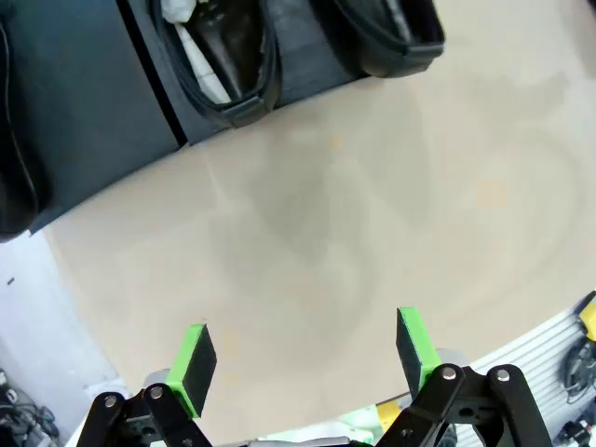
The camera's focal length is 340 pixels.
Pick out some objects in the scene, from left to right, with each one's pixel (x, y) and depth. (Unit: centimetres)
black leather shoe: [20, 201], 22.9 cm
black leather shoe: [237, 38], 21.4 cm
black leather shoe: [386, 38], 17.7 cm
yellow object: [388, 411], 52.8 cm

